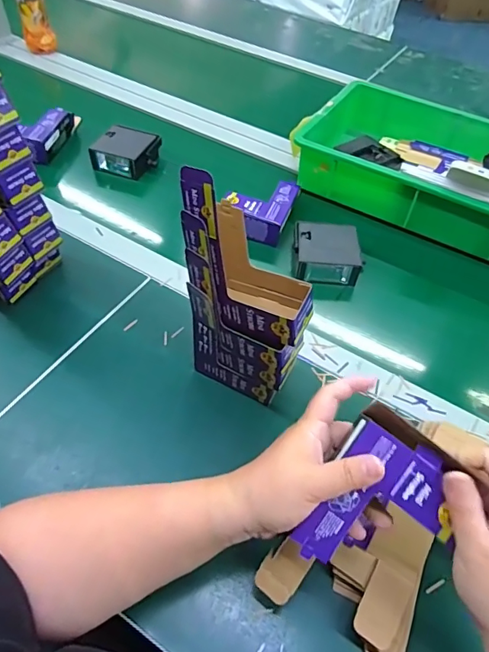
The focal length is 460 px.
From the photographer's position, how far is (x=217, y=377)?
51.6cm

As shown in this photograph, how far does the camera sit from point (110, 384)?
0.518 meters

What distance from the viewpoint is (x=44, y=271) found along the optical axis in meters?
0.602

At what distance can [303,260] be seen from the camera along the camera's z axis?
1.981ft

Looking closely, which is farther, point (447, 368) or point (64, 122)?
point (447, 368)

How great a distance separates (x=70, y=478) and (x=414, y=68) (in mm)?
1160

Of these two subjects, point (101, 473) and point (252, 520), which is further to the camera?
point (101, 473)

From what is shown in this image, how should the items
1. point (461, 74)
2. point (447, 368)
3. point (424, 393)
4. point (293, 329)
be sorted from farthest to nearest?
point (461, 74), point (447, 368), point (424, 393), point (293, 329)

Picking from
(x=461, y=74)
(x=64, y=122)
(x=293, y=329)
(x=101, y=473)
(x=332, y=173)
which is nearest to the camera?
(x=293, y=329)

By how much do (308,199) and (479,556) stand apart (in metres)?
0.566

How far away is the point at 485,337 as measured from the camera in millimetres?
804

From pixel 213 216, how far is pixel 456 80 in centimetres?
104.2

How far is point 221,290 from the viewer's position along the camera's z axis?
400 millimetres

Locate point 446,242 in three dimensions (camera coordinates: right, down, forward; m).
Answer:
(0.303, -0.126, 0.667)

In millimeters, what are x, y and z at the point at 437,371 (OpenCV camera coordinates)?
(399, 93, 937)

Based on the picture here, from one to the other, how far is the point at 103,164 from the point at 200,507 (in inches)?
24.40

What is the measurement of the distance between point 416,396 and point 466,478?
0.216 meters

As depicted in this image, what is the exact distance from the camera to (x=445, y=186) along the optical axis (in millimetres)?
608

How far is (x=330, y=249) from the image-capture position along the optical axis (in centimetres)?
60.8

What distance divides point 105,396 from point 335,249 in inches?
13.45

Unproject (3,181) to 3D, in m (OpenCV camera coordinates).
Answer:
(-0.254, -0.153, 0.486)

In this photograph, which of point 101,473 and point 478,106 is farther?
point 478,106

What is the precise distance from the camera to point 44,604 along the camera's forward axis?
35.2 centimetres
